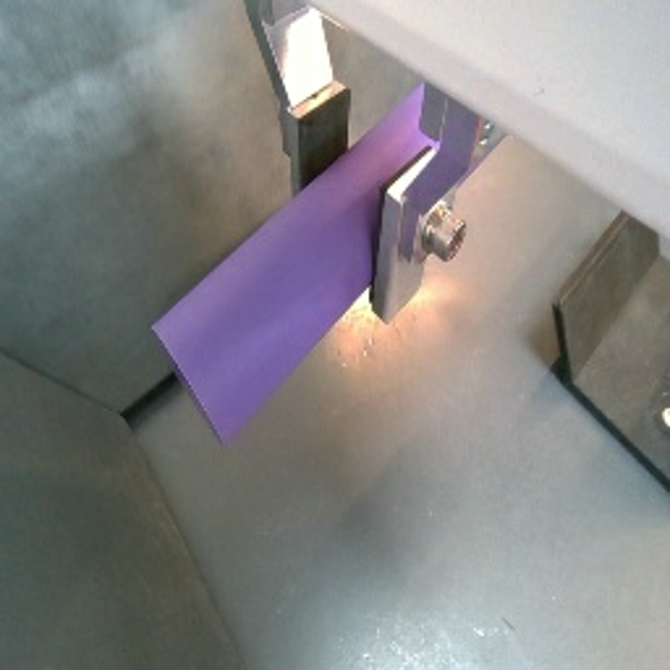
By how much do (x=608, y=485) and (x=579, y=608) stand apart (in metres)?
0.055

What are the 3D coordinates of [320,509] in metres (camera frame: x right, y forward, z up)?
(-0.003, 0.204, -0.064)

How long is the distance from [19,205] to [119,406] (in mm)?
84

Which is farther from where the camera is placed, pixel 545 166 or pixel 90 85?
pixel 545 166

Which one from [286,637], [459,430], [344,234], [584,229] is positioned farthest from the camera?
[584,229]

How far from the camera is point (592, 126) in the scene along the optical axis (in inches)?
2.18

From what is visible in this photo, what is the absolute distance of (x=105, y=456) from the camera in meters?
0.187

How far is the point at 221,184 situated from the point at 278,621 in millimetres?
172

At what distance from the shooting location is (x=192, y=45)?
0.726 ft

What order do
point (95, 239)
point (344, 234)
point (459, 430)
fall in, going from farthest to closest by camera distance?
point (459, 430) → point (95, 239) → point (344, 234)

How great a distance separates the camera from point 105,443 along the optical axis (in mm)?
192

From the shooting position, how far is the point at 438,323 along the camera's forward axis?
0.841ft

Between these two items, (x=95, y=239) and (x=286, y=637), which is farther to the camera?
(x=95, y=239)

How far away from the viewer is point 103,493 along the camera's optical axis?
0.173 meters

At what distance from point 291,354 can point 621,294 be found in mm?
238

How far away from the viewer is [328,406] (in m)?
0.229

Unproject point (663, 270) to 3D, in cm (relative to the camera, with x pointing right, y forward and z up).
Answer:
(22.7, 27.4, 3.4)

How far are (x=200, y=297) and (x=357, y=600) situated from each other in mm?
132

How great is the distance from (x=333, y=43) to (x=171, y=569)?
24.6 cm

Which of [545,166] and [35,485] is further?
[545,166]

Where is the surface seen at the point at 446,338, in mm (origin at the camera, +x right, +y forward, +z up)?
(73, 252, 0)

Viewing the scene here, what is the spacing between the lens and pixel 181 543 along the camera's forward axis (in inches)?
7.34

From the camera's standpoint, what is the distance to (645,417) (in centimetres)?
22.6
